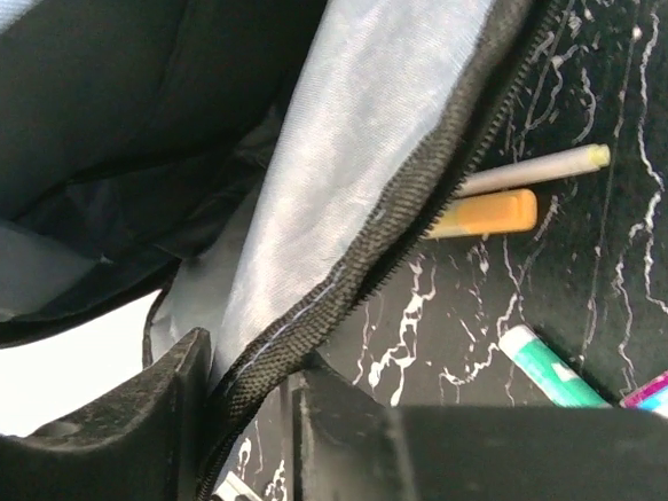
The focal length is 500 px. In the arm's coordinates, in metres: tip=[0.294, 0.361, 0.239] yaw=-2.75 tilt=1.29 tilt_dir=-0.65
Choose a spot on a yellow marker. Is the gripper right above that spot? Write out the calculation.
Yellow marker: pixel (501, 212)
Spot straight below the gripper: (609, 331)
Offset right in the image ≈ -0.049 m
Offset up in the image ≈ 0.072 m
Image right, in the arm's axes = (cos(yaw), sin(yaw)) = (cos(-2.75), sin(-2.75)) = (-0.924, -0.382)
Image up, in the arm's axes = (-sin(yaw), cos(yaw)) = (0.382, -0.924)
Move = offset right · image right + offset up · image up = -0.049 · (-0.924, -0.382) + 0.072 · (0.382, -0.924) = (0.073, -0.048) m
Target = tip + move = (0.294, 0.361) + (0.073, -0.048) = (0.367, 0.313) m
Distance to move = √(0.073² + (-0.048)²) = 0.087 m
Lined up (within 0.02 m)? 0.087 ≥ 0.02, so no
